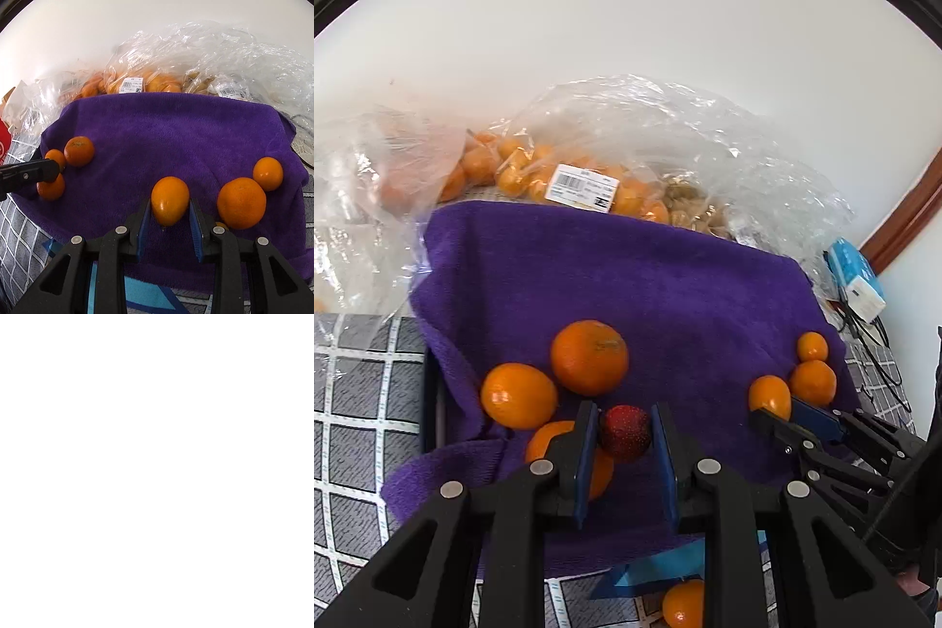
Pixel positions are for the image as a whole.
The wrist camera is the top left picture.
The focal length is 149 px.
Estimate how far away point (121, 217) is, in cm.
12.8
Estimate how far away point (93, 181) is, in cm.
15.3
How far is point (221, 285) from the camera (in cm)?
4.1
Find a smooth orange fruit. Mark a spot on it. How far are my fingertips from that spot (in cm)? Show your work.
Where the fingertips would meet: pixel (170, 205), depth ≈ 12.9 cm
Smooth orange fruit: pixel (169, 198), depth ≈ 10.8 cm
Ahead = object depth − fingertip depth = 10.8 − 12.9 = -2.1 cm
Right of the fingertips ≈ -0.1 cm
Down from the fingertips ≈ -1.2 cm
Total distance = √(ahead² + right² + down²) = √((-2.1)² + (-0.1)² + (-1.2)²) = 2.4 cm
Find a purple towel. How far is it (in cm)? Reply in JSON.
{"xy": [166, 133], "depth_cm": 18.7}
